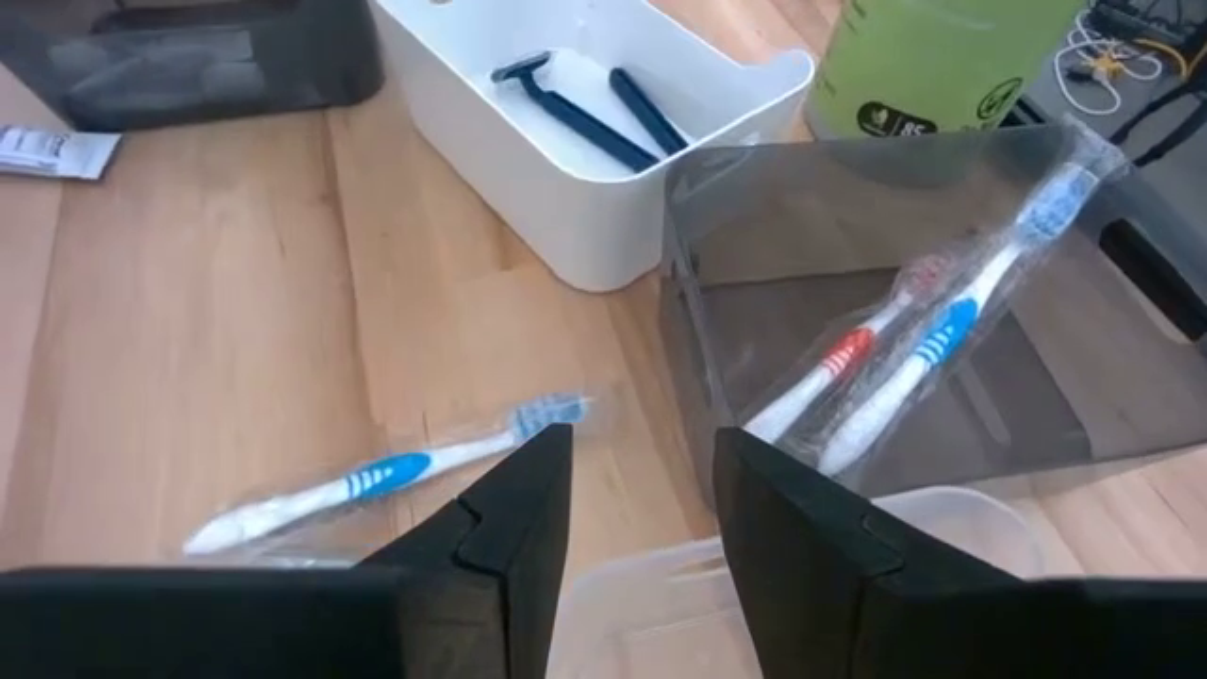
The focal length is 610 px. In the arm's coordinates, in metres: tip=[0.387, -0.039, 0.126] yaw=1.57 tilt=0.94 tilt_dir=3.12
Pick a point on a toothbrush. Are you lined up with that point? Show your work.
Toothbrush: at (400, 470)
Going straight down, the gripper lands at: (618, 599)
Offset right in the picture ≈ -0.085 m
Offset up in the picture ≈ 0.045 m
Picture right, in the arm's axes = (cos(yaw), sin(yaw)) = (cos(1.57), sin(1.57)) = (0.001, 1.000)
Picture up, in the arm's axes = (-sin(yaw), cos(yaw)) = (-1.000, 0.001)
Move = offset right × picture right + offset up × picture up = -0.085 × (0.001, 1.000) + 0.045 × (-1.000, 0.001) = (-0.045, -0.085) m
Target = tip + move = (0.387, -0.039) + (-0.045, -0.085) = (0.342, -0.124) m
Distance to move = √((-0.045)² + (-0.085)²) = 0.096 m
Lined up (within 0.02 m)? 0.096 ≥ 0.02, so no
